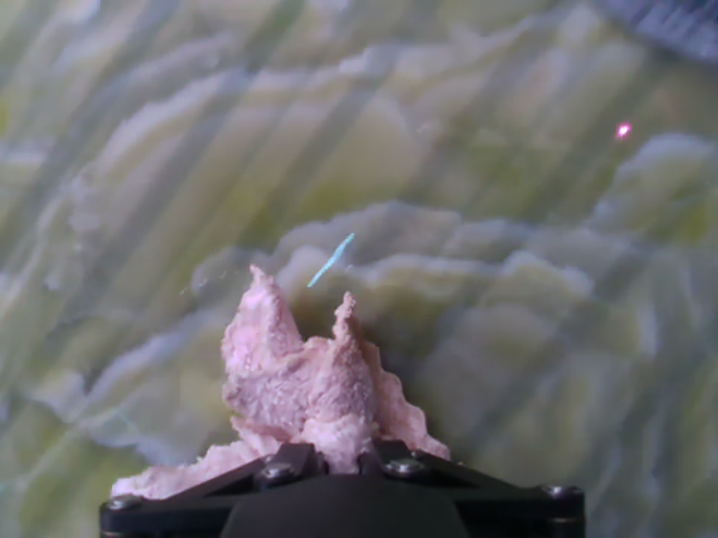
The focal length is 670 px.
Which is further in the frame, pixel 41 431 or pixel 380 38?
pixel 41 431

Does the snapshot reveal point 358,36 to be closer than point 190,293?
Yes

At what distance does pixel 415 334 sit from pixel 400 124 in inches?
3.18

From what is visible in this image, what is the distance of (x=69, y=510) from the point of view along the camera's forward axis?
0.954 feet

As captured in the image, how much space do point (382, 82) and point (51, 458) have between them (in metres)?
0.208

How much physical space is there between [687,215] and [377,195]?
11.3 cm

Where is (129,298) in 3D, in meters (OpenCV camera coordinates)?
(-0.093, 0.012, 0.275)

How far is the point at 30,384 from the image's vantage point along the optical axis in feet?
0.934

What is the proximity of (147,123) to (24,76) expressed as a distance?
0.172 ft

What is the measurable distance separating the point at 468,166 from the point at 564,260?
51 mm

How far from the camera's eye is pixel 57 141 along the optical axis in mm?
269

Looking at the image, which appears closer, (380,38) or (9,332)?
(380,38)

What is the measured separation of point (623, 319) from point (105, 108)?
21.5cm

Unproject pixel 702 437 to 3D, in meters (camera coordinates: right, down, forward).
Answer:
(0.130, 0.064, 0.259)

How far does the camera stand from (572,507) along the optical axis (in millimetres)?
118

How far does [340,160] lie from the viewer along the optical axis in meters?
0.258

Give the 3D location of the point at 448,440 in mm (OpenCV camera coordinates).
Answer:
(35, 68, 270)

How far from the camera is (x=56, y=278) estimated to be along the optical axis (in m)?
0.277

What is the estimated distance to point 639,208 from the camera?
0.249 meters

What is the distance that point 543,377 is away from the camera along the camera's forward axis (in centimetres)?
26.2

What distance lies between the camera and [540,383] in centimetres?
26.3
